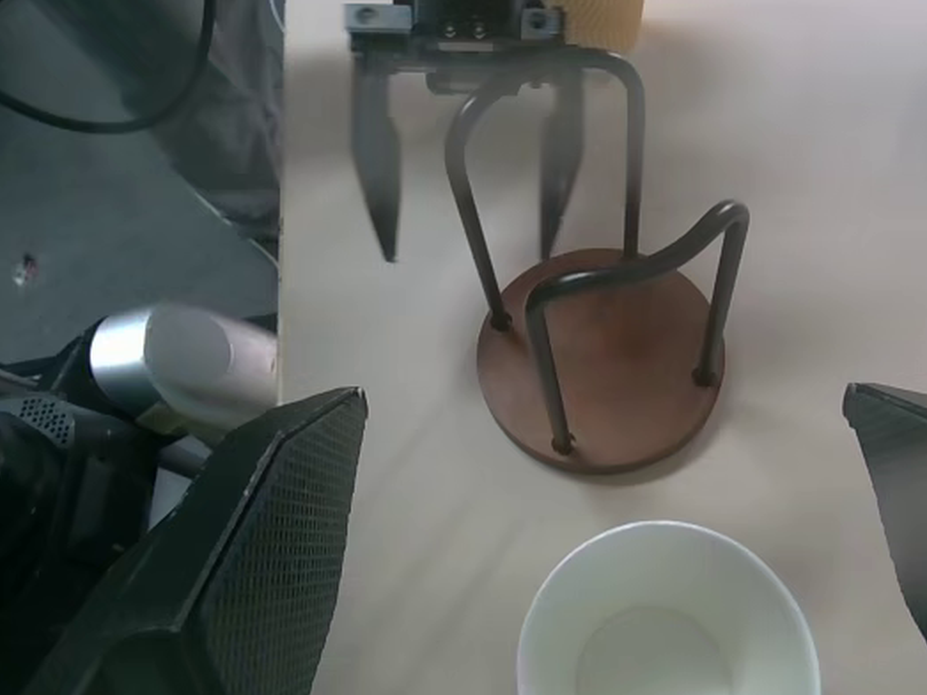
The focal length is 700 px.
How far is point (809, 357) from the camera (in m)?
0.292
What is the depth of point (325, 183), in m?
0.369
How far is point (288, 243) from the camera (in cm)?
35.2
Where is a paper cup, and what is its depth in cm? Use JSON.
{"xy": [669, 658], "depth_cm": 24.3}
